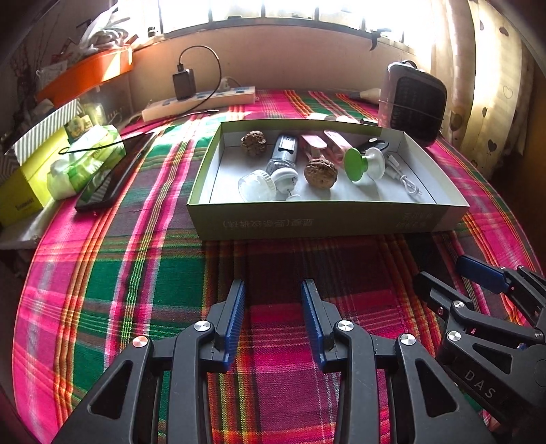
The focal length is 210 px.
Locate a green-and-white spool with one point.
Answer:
[361,164]

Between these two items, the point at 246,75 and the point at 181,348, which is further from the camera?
the point at 246,75

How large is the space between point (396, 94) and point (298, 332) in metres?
0.327

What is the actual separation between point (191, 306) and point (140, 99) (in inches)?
24.58

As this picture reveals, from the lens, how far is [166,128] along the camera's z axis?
30.4cm

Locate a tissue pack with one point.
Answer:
[85, 160]

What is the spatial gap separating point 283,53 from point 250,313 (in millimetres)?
588

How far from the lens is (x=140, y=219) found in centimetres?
16.7

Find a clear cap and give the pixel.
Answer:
(256,184)

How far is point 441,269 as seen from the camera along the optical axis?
0.133 meters

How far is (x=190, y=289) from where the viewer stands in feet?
0.419

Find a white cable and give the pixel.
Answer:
(405,180)

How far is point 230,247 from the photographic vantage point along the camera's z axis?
14.8cm

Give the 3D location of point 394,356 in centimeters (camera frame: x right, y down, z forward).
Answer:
(4.7, 4.8, 6.1)

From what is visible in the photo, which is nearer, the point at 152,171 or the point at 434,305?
the point at 434,305

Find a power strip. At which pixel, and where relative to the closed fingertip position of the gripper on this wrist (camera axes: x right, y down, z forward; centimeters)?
[190,105], offset (-16.7, -29.5, 22.0)

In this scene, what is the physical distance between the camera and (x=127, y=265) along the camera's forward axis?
0.449ft

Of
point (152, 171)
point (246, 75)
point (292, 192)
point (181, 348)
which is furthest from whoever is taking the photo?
point (246, 75)

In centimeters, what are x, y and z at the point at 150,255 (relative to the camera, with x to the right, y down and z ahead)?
(-9.5, 1.8, 14.3)

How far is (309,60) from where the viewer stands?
41.8cm

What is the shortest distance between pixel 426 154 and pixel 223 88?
0.398 meters

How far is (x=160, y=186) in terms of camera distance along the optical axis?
0.647 feet

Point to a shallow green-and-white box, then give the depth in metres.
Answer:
(324, 222), 0.138 metres
